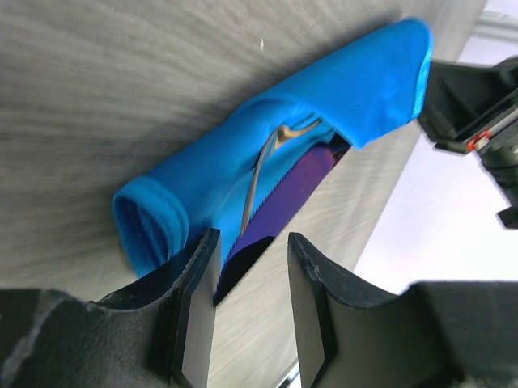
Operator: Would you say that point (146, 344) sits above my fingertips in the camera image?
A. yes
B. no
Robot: B. no
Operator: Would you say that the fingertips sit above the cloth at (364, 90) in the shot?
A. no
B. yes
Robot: A. no
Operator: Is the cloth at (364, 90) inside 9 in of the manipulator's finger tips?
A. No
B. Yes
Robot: B. Yes
